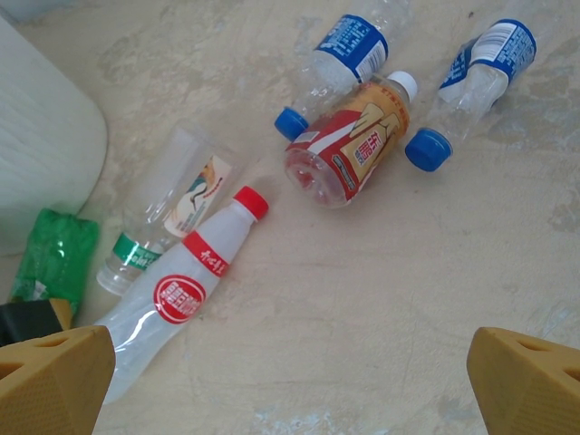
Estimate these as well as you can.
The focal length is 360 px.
Prompt: Should a gripper that must stay clear of the blue cap at <428, 149> avoid moving right from the labelled bottle at <331, 160>, as seen by the camera?
Response: yes

Prompt: Which of the labelled bottle at <331, 160> or the blue cap at <428, 149> would leave more free room in a box after being packed?
Response: the blue cap

Prompt: If this photo were flipped top-to-bottom, which side of the white cap at <401, 77> would the white red-capped bottle at <166, 296> be on: right or left?
Response: left

Prompt: To centre the blue cap at <428, 149> by extending the frame, which side should I extend, right or left?
Response: right

Prompt: If the camera pans steadily, which direction, left or right, makes the white red-capped bottle at <166, 296> drop out of view soonest?
Response: right

